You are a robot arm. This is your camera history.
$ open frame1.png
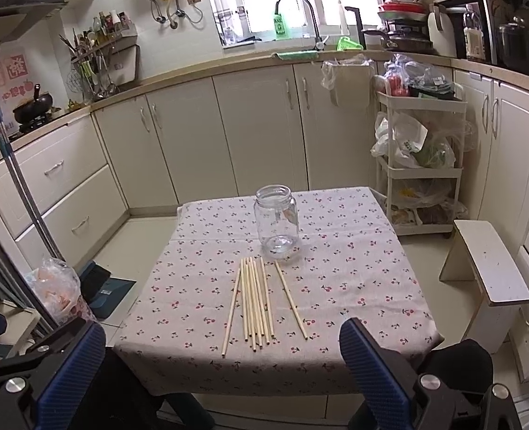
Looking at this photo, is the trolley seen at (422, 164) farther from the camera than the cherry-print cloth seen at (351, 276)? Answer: Yes.
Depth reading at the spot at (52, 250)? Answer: Roughly 85.5 centimetres from the viewpoint.
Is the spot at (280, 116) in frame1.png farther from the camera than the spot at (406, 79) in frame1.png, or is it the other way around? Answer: The spot at (280, 116) in frame1.png is more distant.
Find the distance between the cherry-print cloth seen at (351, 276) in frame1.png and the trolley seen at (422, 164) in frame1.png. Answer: Roughly 78.1 centimetres in a straight line.
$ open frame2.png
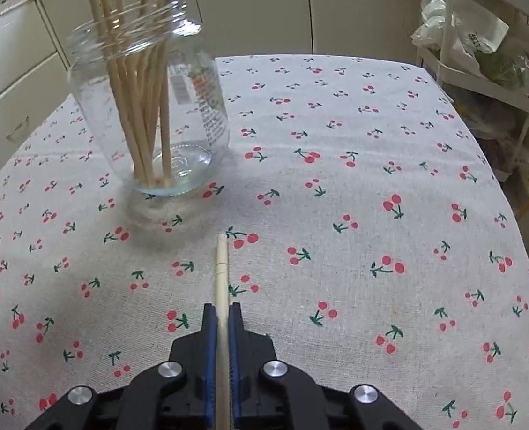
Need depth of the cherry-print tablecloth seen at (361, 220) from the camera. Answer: Roughly 15.7 centimetres from the viewpoint.
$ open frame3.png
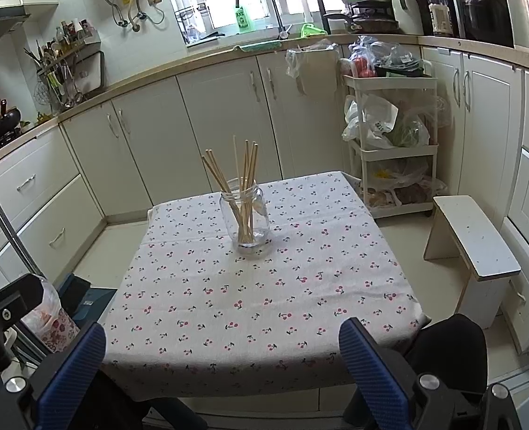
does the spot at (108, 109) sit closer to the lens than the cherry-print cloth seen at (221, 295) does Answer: No.
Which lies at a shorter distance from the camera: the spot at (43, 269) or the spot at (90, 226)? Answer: Should be the spot at (43, 269).
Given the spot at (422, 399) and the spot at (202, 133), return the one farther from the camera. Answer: The farther one is the spot at (202, 133).
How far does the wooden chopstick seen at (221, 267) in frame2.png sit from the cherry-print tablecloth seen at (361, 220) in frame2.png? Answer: 8.1 centimetres or so.
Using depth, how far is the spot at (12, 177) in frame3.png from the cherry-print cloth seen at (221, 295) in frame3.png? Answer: That's roughly 121.5 centimetres.
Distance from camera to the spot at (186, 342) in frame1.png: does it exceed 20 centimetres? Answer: Yes.
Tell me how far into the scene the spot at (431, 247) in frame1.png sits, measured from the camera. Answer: Roughly 112.2 centimetres from the viewpoint.
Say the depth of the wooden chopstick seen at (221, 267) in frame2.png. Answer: It's 14.0 centimetres away.
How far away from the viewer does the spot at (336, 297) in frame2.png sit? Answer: Maybe 12.9 centimetres.
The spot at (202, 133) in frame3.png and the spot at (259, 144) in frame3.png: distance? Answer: Around 27.6 centimetres.
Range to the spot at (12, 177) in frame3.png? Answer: I'd estimate 93.7 centimetres.
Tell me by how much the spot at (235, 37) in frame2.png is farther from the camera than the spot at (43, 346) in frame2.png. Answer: The gap is 75.8 centimetres.
